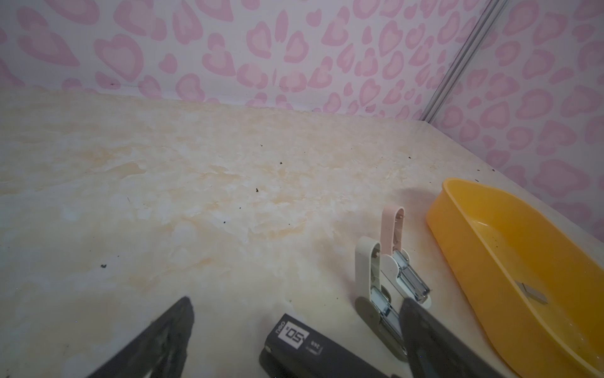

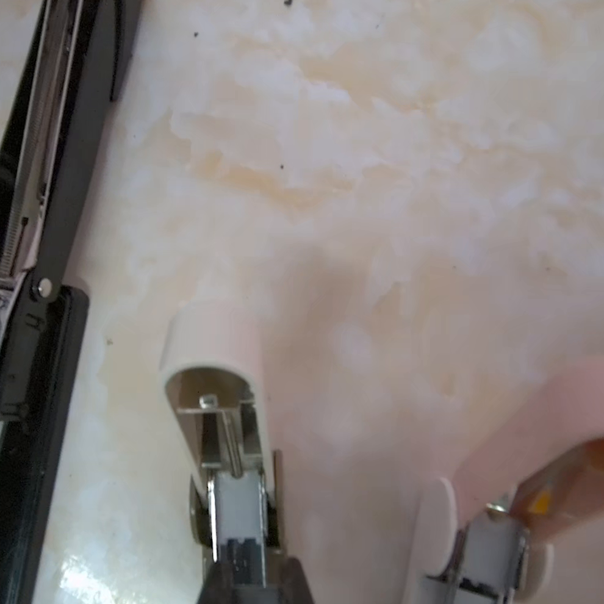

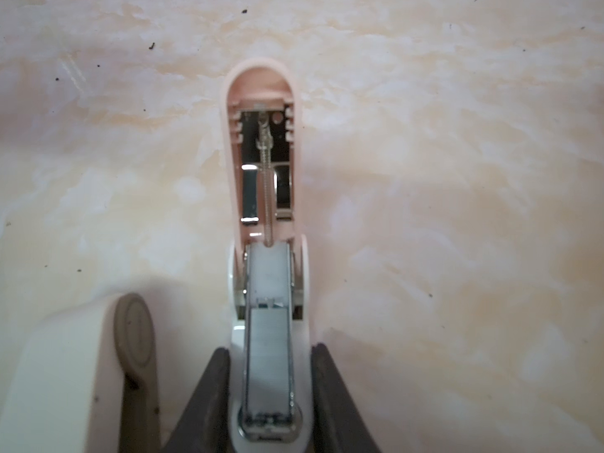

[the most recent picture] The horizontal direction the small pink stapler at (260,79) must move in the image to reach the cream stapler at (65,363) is left.
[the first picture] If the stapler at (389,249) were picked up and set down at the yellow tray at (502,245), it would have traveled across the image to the right.
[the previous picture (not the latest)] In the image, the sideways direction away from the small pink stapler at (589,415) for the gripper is left.
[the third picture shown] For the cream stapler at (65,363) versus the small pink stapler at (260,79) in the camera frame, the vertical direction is down.
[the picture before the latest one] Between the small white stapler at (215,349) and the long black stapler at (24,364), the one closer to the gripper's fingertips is the small white stapler.
